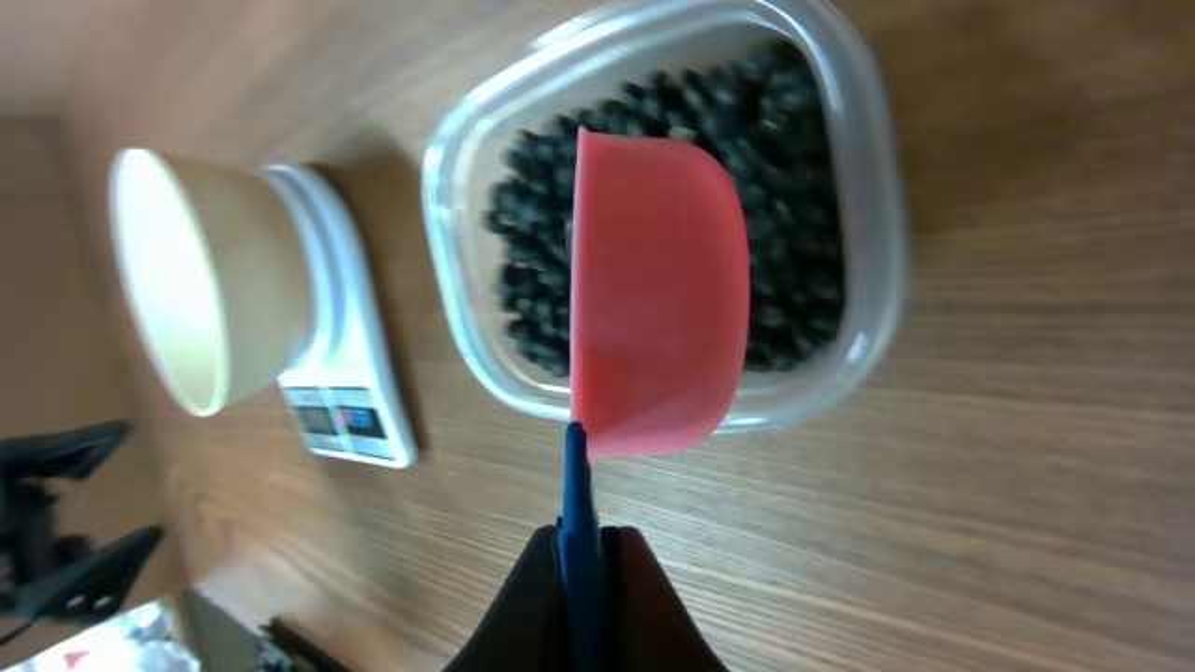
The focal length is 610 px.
The nearer to the camera, of the pink scoop and the scale, is the pink scoop.
The longest measurement of the pink scoop is around 6 cm.
As the crow flies, the pink scoop seen at (661, 267) to the bowl seen at (628, 40) is 9 cm.
